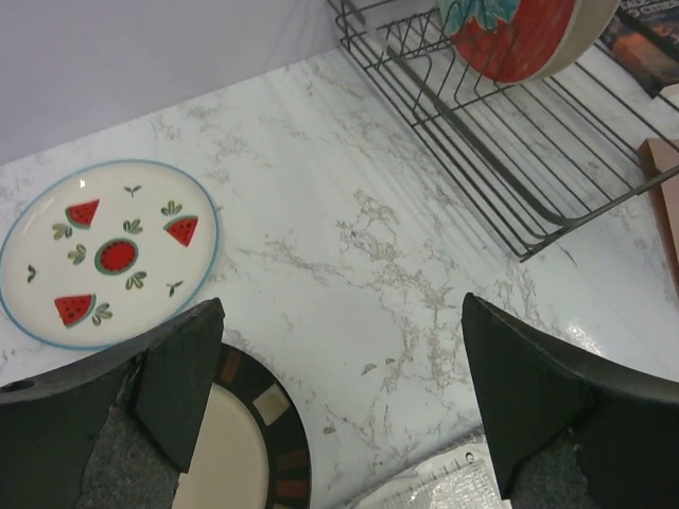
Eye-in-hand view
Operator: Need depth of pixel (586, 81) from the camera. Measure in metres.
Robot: 0.550 metres
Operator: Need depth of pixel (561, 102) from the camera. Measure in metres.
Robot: 0.530 metres
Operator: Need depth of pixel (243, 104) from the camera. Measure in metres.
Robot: 0.515 metres
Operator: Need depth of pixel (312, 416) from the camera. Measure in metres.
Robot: 0.353 metres
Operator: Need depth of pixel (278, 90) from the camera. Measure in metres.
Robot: 0.528 metres
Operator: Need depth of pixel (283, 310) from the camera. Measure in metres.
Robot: 0.395 metres
